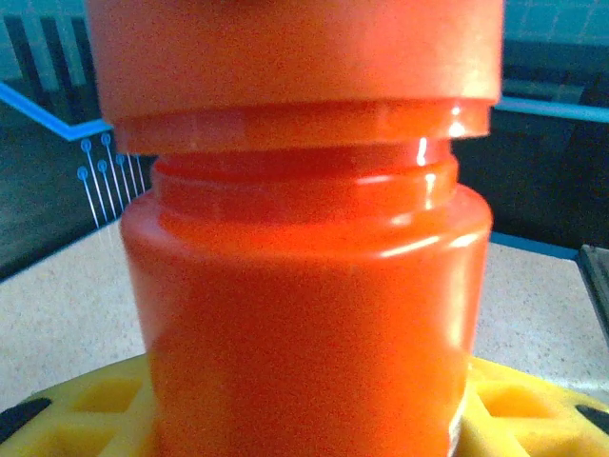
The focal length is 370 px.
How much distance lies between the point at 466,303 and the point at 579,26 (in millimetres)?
620

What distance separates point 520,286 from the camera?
19.89 inches

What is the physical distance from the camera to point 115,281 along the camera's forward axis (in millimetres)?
482

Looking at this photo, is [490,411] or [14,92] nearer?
[490,411]

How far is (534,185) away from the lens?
1.940ft

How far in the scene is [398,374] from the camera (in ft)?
0.15

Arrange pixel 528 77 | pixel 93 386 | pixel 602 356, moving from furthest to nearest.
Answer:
pixel 528 77 > pixel 602 356 > pixel 93 386

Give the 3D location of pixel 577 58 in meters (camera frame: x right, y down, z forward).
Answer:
(0.374, -0.232, 0.502)

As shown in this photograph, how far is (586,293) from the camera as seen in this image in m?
0.50

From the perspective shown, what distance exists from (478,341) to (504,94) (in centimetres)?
37.2

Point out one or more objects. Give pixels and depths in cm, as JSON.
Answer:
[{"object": "round plastic bottle", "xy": [304, 286], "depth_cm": 4.2}]

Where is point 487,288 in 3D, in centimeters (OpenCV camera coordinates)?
(24.9, 8.2, 50.0)

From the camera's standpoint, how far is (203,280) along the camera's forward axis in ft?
0.14

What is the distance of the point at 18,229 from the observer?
0.50 metres

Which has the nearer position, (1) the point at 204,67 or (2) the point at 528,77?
(1) the point at 204,67

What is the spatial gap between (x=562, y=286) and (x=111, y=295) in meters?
0.60

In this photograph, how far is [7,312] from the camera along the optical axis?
16.67 inches

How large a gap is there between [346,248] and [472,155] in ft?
2.11
